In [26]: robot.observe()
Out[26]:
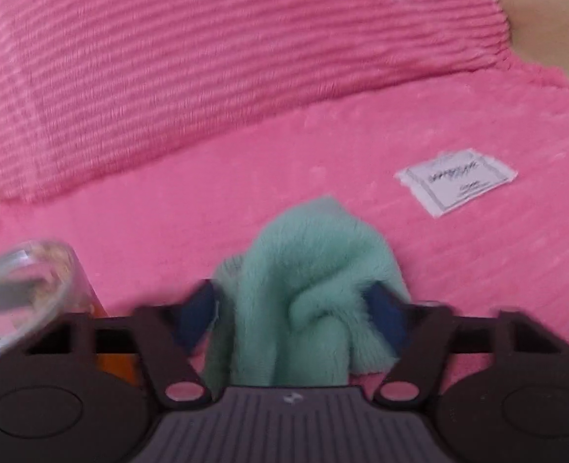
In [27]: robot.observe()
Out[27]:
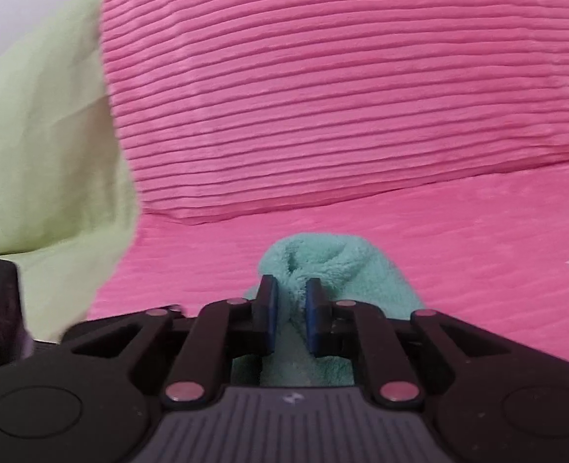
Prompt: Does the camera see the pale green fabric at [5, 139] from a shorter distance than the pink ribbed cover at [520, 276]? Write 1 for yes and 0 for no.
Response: 0

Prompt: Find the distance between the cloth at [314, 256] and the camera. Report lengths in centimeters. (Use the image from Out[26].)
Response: 13.3 cm

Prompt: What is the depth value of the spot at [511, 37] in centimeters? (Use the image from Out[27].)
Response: 35.5 cm

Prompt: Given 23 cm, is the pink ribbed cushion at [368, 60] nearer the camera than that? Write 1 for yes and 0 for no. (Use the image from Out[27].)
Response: 0

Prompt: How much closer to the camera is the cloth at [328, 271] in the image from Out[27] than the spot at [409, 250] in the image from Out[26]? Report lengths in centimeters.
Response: 5.3 cm

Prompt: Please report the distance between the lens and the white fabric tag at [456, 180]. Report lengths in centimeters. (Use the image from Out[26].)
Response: 22.5 cm

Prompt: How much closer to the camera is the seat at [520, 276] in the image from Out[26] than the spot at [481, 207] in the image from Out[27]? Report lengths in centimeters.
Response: 21.1 cm

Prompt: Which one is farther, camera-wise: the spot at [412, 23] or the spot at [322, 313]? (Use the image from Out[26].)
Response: the spot at [412, 23]

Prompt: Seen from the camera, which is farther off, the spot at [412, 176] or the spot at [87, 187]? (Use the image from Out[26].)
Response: the spot at [87, 187]

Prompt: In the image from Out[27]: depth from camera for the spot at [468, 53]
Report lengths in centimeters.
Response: 37.2 cm

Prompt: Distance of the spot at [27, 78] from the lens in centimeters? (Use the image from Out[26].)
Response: 35.0 cm

